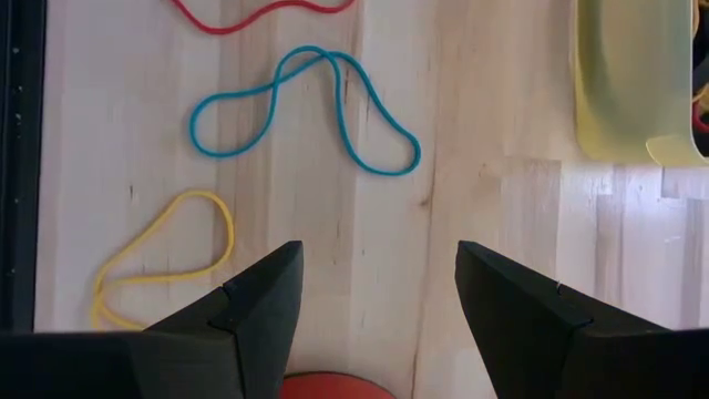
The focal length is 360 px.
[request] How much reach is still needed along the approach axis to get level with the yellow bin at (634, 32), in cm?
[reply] Roughly 11.5 cm.
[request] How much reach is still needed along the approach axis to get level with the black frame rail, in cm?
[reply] Roughly 4.4 cm.
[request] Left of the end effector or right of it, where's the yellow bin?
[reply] Right, that's it.
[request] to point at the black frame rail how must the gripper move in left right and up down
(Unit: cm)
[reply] 14.7 cm to the left and 0.8 cm up, then it's aligned.
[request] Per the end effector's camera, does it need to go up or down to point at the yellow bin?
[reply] Camera frame says up.
